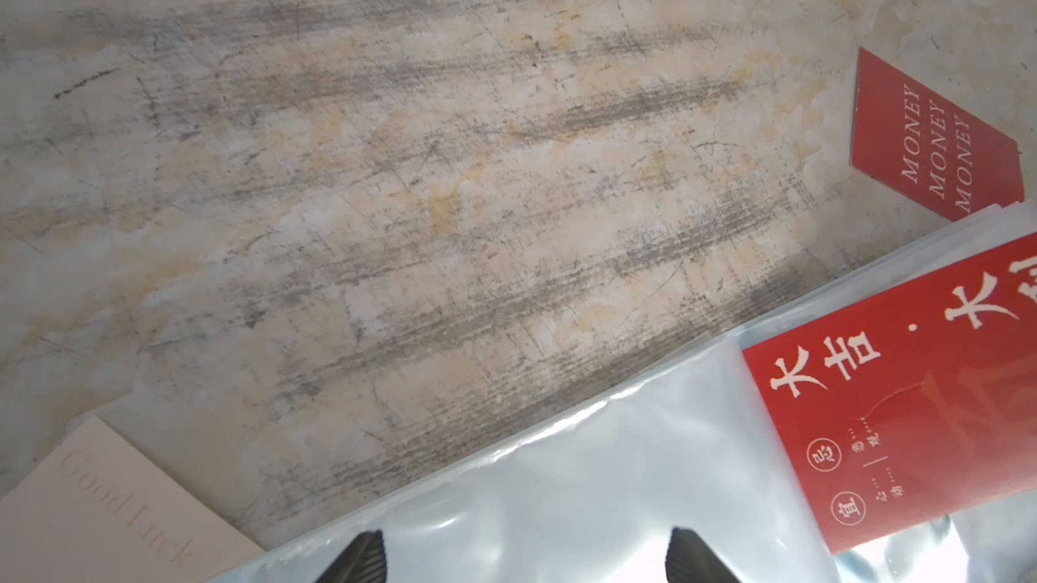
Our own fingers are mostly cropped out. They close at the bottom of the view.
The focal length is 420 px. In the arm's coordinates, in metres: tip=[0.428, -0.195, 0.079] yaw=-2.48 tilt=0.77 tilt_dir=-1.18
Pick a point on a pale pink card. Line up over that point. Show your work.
Pale pink card: pixel (65, 582)
Spot straight below the gripper: (485, 512)
Gap right in the image ≈ -0.124 m
Gap up in the image ≈ -0.015 m
Image right, in the arm's axes = (cos(yaw), sin(yaw)) = (cos(-2.48), sin(-2.48)) = (-0.789, -0.614)
Image up, in the arm's axes = (-sin(yaw), cos(yaw)) = (0.614, -0.789)
Move = gap right · image right + gap up · image up = -0.124 · (-0.789, -0.614) + (-0.015) · (0.614, -0.789) = (0.089, 0.088) m
Target = tip + move = (0.428, -0.195) + (0.089, 0.088) = (0.517, -0.107) m
Length of the move = √(0.089² + 0.088²) = 0.125 m
Lined up before moving (within 0.02 m)? 0.125 ≥ 0.02, so no
